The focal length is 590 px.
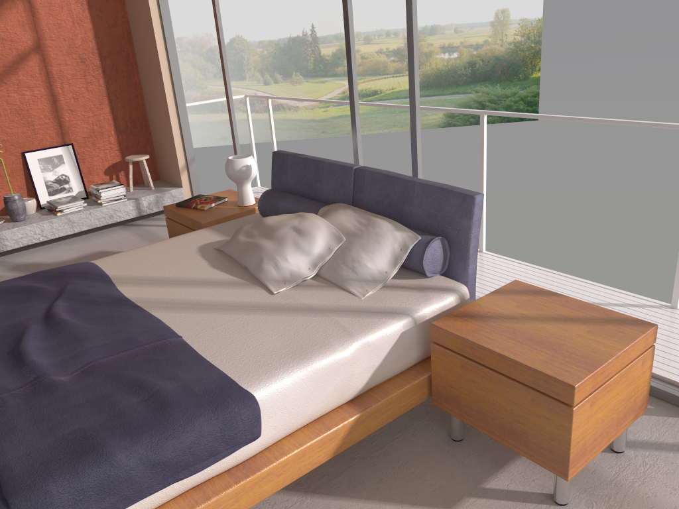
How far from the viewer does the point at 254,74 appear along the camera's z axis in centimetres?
2187

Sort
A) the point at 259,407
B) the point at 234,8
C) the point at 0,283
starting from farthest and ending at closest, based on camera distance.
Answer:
the point at 234,8 → the point at 0,283 → the point at 259,407

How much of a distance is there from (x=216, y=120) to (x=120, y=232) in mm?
17743

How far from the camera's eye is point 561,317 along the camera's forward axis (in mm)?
2292

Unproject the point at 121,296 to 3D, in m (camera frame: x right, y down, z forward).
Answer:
(-1.04, 0.20, 2.80)

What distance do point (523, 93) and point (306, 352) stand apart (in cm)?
2196

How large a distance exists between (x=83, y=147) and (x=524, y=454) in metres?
5.25

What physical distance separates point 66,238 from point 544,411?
4954 mm

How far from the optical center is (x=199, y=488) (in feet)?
6.39

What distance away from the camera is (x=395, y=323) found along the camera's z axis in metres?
2.38

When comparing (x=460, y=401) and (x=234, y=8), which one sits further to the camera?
(x=234, y=8)

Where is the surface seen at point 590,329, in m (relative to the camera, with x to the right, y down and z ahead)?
(0.94, 0.28, 2.19)

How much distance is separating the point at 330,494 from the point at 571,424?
95 cm

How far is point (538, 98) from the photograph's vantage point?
22.1 metres

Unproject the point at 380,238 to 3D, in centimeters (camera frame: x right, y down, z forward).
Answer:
(19, -7, 277)

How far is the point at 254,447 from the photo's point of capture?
2.03 meters

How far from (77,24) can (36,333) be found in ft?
13.8

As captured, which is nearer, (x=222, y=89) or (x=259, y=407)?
(x=259, y=407)

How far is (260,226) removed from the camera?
10.2 ft

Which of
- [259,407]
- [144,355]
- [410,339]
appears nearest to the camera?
[259,407]

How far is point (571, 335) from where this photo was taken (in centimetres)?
216

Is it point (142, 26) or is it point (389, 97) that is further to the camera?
point (389, 97)

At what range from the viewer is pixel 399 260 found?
270 centimetres
